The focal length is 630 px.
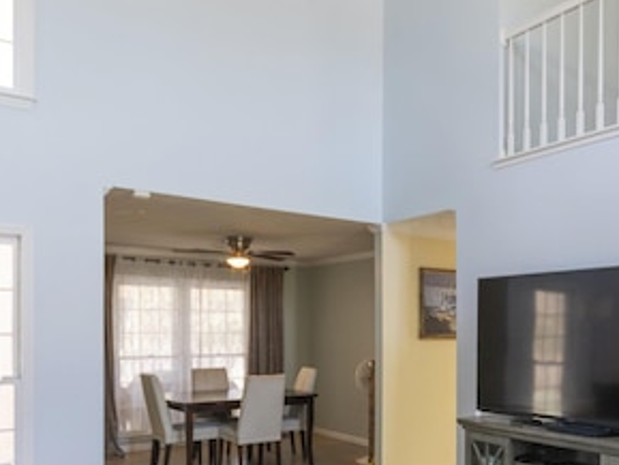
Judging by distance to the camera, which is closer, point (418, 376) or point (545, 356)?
point (545, 356)

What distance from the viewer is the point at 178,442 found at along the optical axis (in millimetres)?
7349

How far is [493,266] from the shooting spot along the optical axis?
435 cm

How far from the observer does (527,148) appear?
13.7 ft

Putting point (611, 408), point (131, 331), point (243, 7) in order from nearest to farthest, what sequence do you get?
point (611, 408) < point (243, 7) < point (131, 331)

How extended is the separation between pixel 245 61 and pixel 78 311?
2.20 metres

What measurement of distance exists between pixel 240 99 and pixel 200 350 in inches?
153

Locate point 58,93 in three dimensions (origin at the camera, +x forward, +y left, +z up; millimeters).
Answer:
(4414, 1537, 847)

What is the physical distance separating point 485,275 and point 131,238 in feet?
12.9

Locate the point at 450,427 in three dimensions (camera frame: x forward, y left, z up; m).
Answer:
(5.59, -1.31, -1.81)

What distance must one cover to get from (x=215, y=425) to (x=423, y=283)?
239 centimetres

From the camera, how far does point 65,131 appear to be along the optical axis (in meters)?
4.41

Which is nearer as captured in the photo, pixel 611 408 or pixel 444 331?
pixel 611 408

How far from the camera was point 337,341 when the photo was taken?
8092mm

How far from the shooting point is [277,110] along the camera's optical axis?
515 cm

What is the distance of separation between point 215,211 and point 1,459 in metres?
2.24

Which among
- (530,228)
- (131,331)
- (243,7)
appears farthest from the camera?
(131,331)

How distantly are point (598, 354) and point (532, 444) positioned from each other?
0.79 meters

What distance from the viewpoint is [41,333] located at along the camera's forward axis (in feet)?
13.8

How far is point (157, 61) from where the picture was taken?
4749 millimetres

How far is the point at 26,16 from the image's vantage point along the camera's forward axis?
437 cm

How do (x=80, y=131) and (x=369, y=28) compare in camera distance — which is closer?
(x=80, y=131)

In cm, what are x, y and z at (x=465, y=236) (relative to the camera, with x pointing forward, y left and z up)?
(460, -117, -4)
